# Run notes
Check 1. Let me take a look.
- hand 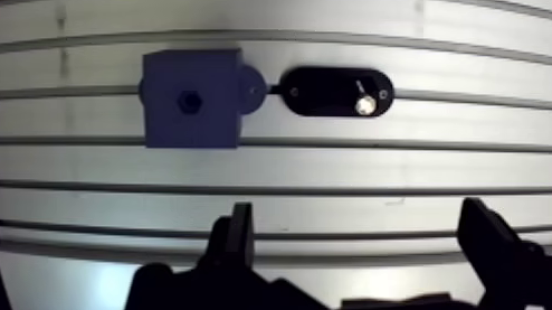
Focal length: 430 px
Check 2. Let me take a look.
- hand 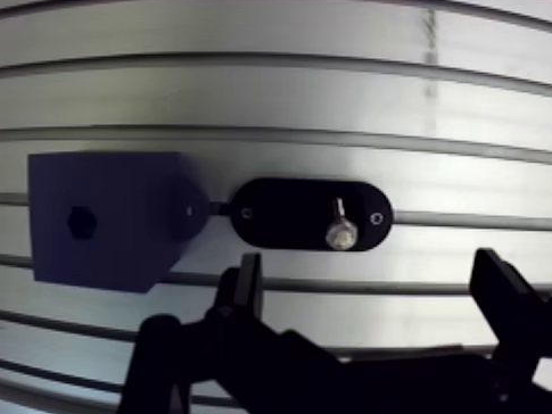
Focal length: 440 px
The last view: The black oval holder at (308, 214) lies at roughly 0.27m from the camera.
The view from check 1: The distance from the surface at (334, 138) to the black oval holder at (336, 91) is 0.05m.
